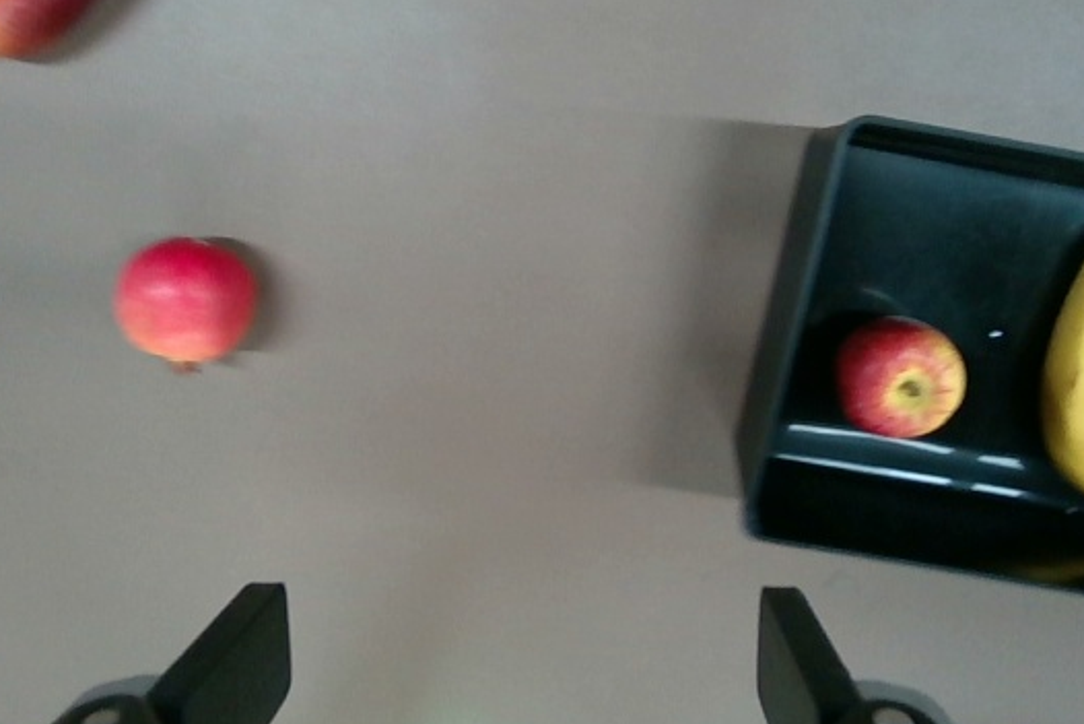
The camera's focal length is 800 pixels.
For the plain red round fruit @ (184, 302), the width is 0.079 m.
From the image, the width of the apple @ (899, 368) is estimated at 0.072 m.
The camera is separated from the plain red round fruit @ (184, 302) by 0.476 m.
